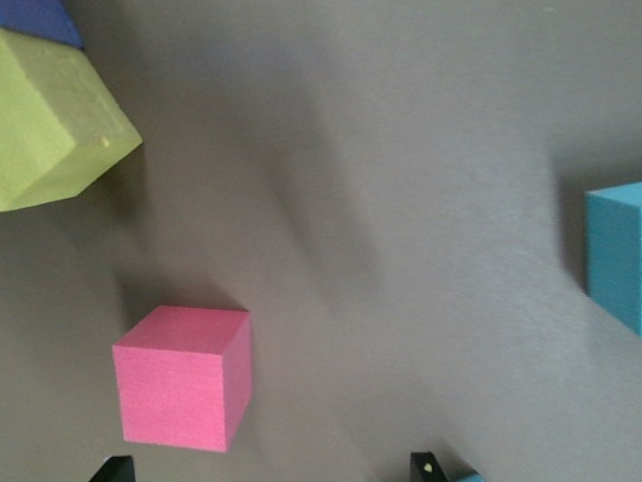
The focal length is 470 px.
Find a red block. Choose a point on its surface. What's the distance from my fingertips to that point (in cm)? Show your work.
Where the fingertips would meet: pixel (273, 459), depth: about 16.4 cm
Red block: pixel (181, 378), depth: about 24.1 cm
Ahead = object depth - fingertip depth = 24.1 - 16.4 = 7.7 cm
Right of the fingertips: about -5.3 cm
Down from the fingertips: about -1.4 cm
Total distance = sqrt(ahead^2 + right^2 + down^2) = sqrt(7.7^2 + (-5.3)^2 + (-1.4)^2) = 9.5 cm
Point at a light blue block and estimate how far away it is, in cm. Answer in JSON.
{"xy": [641, 251], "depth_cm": 19.2}
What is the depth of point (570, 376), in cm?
26.8
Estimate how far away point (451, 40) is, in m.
0.225
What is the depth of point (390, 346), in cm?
27.9
